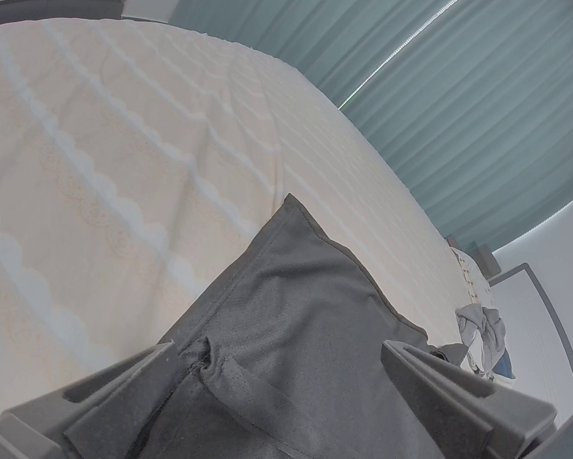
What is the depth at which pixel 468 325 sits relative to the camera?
1.791 ft

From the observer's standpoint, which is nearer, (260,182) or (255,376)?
(255,376)

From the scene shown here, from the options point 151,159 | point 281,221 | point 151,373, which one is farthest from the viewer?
point 281,221

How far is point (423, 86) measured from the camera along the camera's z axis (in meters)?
1.21

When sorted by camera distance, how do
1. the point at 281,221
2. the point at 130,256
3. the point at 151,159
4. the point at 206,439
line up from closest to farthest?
the point at 206,439, the point at 130,256, the point at 151,159, the point at 281,221

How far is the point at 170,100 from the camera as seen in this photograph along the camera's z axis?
0.766 feet

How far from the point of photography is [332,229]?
0.31m

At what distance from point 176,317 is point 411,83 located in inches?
69.91

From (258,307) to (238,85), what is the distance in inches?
16.39

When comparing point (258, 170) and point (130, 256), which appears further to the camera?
point (258, 170)

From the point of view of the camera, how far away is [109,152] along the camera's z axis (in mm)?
143

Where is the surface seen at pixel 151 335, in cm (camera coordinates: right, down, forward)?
(-7.7, 6.0, 10.6)

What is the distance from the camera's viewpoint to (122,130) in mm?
162

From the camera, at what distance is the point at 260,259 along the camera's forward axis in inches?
7.31

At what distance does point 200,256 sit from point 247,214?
7.1 cm

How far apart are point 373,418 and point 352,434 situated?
0.04 metres

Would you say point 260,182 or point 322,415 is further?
point 260,182

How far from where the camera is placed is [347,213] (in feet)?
1.22

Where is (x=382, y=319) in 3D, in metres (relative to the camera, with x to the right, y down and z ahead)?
(0.124, 0.114, 0.260)

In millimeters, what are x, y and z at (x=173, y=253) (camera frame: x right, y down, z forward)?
(-78, 16, 143)

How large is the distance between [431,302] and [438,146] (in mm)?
1417

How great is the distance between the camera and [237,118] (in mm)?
302

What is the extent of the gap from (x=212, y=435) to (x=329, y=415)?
98mm
